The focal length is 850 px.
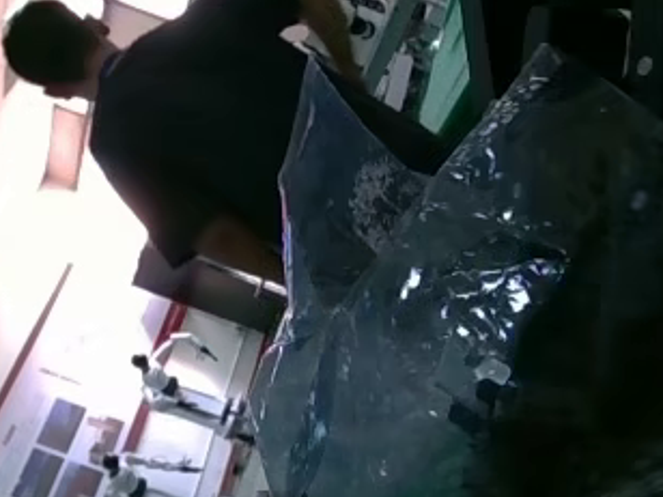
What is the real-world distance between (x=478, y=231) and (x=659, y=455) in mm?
57

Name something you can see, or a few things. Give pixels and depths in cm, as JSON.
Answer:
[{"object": "person", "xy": [194, 110], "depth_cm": 153.3}]

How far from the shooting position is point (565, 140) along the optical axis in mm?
184

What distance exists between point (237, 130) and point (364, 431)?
54.65 inches

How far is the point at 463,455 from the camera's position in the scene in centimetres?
17.2

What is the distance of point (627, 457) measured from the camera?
0.576ft

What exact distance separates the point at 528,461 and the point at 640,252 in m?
0.048

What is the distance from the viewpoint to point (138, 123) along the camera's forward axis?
1.544m

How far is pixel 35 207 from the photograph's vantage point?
26.710ft

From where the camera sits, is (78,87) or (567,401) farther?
(78,87)

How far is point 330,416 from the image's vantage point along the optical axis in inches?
6.77

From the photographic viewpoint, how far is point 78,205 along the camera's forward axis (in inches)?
319.03

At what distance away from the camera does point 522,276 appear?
17.8cm

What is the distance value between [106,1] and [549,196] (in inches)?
309.70

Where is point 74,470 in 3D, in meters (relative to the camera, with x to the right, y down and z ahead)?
(-2.040, 1.757, 6.597)

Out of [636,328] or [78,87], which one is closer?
[636,328]

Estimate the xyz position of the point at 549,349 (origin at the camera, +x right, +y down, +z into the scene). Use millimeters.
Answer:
(43, 20, 175)
